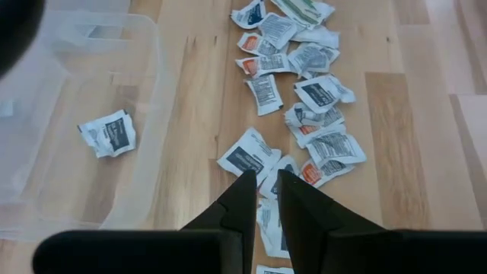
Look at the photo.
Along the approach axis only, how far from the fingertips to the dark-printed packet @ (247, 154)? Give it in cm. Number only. 13.6
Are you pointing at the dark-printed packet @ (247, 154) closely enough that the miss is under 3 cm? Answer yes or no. no
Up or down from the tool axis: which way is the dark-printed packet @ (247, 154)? down
